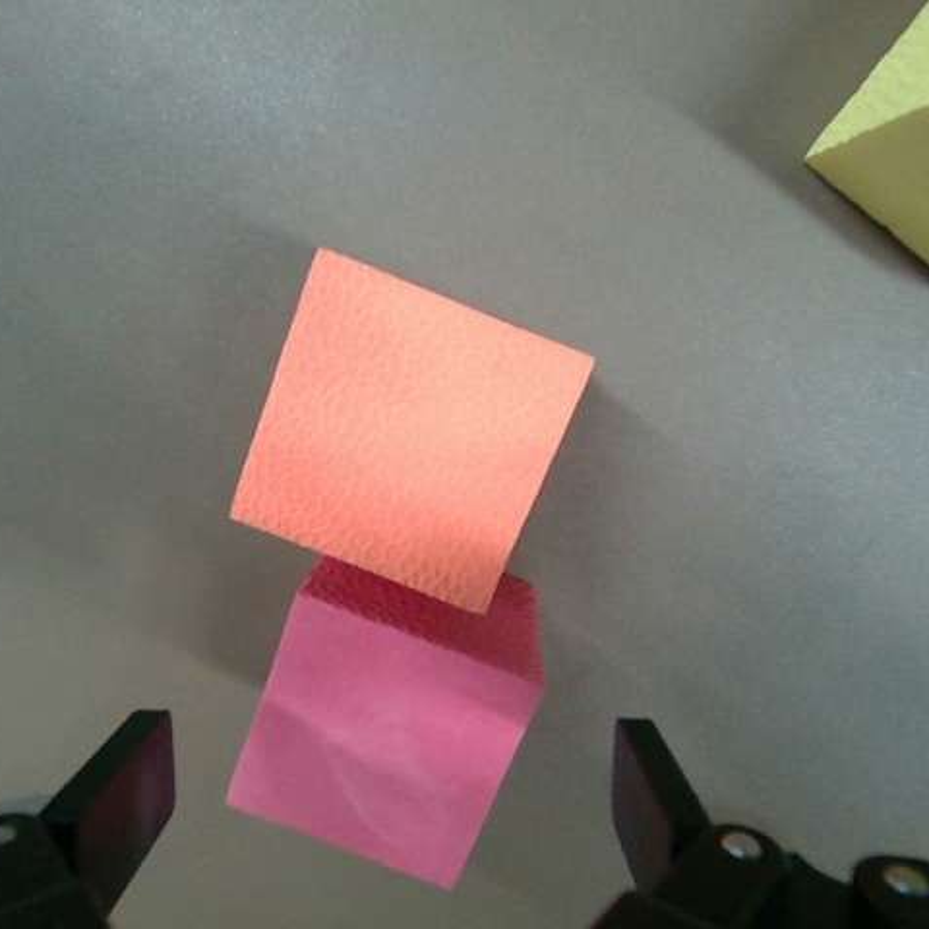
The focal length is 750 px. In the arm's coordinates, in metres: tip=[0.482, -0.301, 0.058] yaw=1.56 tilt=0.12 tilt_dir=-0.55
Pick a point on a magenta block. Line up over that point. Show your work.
Magenta block: pixel (388, 744)
Spot straight below the gripper: (398, 736)
Error right in the image ≈ -0.003 m
Error up in the image ≈ -0.002 m
Image right, in the arm's axes = (cos(yaw), sin(yaw)) = (cos(1.56), sin(1.56)) = (0.011, 1.000)
Image up, in the arm's axes = (-sin(yaw), cos(yaw)) = (-1.000, 0.011)
Move = error right × image right + error up × image up = -0.003 × (0.011, 1.000) + (-0.002) × (-1.000, 0.011) = (0.002, -0.003) m
Goal = tip + move = (0.482, -0.301) + (0.002, -0.003) = (0.484, -0.304) m
Distance to move = √(0.002² + (-0.003)²) = 0.004 m
Lined up before the move (within 0.02 m)? 0.004 < 0.02, so yes
